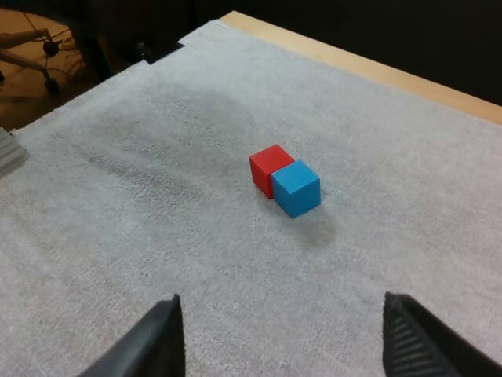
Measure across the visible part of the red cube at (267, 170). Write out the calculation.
Physical size ≈ 5.4 cm
Edge pixels: (255, 183), (286, 151)
Size in the image = √((286 − 255)² + (183 − 151)²) = 45 px
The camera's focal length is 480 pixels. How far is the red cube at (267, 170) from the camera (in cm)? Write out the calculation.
Distance from the camera = focal length × physical size ÷ size in the image = 480 × 5.4 ÷ 45 = 57.6 cm
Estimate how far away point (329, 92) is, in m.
0.678
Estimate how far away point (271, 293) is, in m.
0.463
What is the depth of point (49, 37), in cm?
232.6
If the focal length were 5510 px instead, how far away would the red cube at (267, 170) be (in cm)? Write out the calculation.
Distance from the camera = focal length × physical size ÷ size in the image = 5510 × 5.4 ÷ 45 = 661.2 cm
